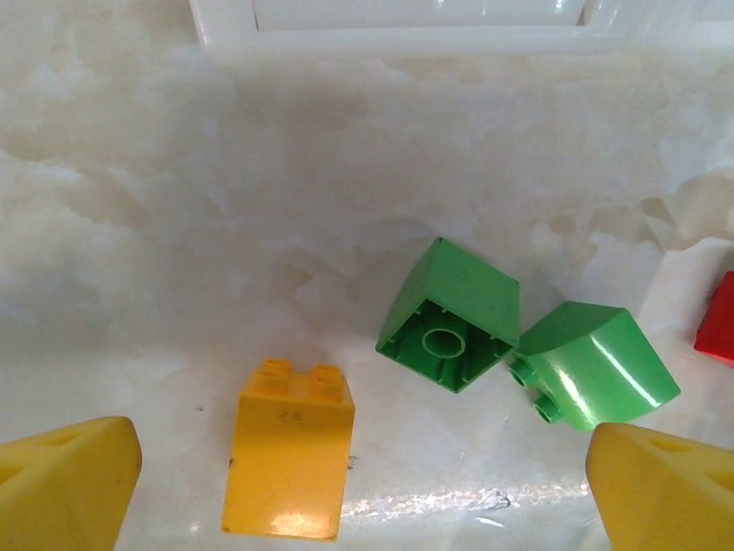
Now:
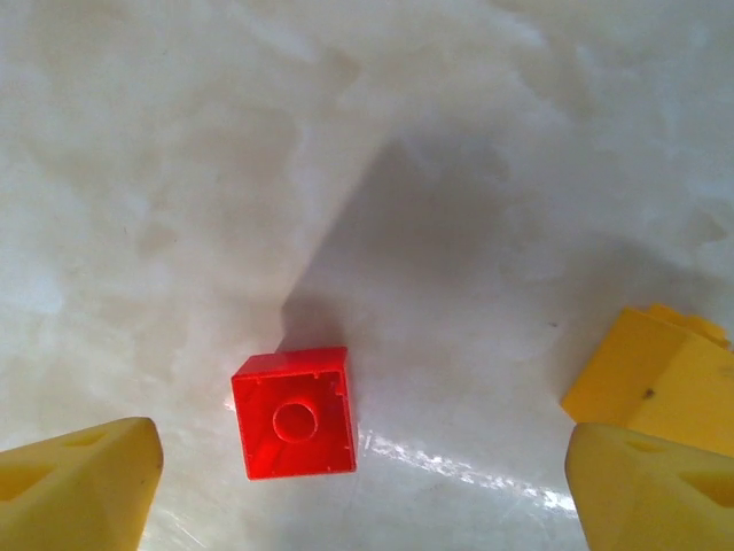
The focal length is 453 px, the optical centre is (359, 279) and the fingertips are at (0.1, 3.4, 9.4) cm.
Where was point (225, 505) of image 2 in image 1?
out of view
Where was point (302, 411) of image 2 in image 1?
out of view
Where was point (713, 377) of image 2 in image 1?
[276, 426]
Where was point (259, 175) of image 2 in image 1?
out of view
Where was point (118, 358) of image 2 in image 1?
out of view
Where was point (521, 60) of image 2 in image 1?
[67, 196]
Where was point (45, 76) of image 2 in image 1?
out of view
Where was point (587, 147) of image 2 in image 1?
[158, 247]
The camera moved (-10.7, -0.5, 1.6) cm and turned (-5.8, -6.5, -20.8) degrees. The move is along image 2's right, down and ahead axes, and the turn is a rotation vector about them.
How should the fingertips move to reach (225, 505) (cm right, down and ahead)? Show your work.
In image 1: out of view, so can't triangulate
Depth by eye ~ 15.6 cm
Right of the camera = (x - centre x) * depth / focal length = (225 - 359) * 15.6 / 453 = -4.6 cm
Down from the camera = (y - centre y) * depth / focal length = (505 - 279) * 15.6 / 453 = 7.8 cm
From the fingertips = (right, down, depth) - fingertips = (-4.6, 7.8, 15.6) - (0.1, 3.4, 9.4) = (-4.7, 4.4, 6.2) cm
If I closed now, would that point be between the fingertips? no
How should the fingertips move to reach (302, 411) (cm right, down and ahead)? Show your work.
In image 1: out of view, so can't triangulate
Depth by eye ~ 13.0 cm
Right of the camera = (x - centre x) * depth / focal length = (302 - 359) * 13.0 / 453 = -1.6 cm
Down from the camera = (y - centre y) * depth / focal length = (411 - 279) * 13.0 / 453 = 3.8 cm
From the fingertips = (right, down, depth) - fingertips = (-1.6, 3.8, 13.0) - (0.1, 3.4, 9.4) = (-1.7, 0.4, 3.6) cm
If I closed now, would that point be between the fingertips? no
